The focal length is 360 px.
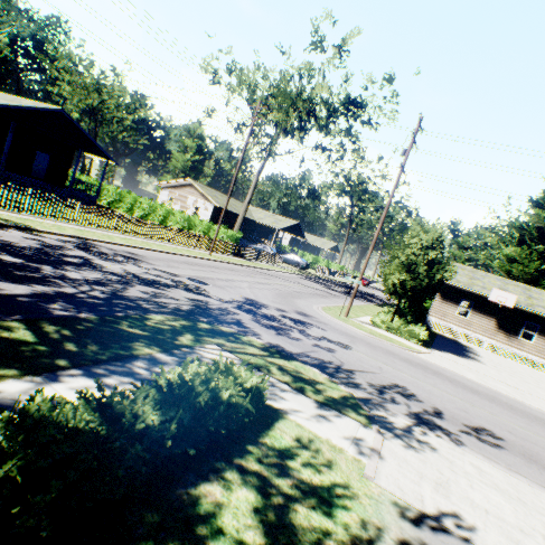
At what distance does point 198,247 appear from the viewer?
29.7 m

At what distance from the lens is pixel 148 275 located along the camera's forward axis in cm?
1425

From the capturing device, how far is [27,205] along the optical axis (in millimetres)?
18060

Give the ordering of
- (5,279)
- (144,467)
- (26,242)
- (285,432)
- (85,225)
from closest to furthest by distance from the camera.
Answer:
1. (144,467)
2. (285,432)
3. (5,279)
4. (26,242)
5. (85,225)

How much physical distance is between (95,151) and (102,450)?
32759 mm

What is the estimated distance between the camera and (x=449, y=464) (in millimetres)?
6848

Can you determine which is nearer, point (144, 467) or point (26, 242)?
point (144, 467)

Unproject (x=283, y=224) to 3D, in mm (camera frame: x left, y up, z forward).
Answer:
(-1868, 7604, 57396)

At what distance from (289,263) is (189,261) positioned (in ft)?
97.9

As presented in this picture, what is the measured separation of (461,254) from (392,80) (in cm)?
4586

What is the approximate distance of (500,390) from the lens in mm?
15701

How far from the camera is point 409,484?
5771 millimetres

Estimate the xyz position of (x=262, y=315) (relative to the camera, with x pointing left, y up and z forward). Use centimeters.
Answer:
(38, -172, 1430)

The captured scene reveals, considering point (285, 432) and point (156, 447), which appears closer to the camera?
point (156, 447)

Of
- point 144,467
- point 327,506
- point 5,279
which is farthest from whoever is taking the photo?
point 5,279

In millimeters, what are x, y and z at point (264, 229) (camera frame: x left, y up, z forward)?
(1270, 7277, 62353)

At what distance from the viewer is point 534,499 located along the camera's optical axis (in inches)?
260

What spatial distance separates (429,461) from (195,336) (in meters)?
5.84

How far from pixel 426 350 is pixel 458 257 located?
183 feet

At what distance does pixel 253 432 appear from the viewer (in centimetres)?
582

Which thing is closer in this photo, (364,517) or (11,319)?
(364,517)

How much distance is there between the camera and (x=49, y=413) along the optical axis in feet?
11.8

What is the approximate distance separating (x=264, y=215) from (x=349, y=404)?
54.0 meters
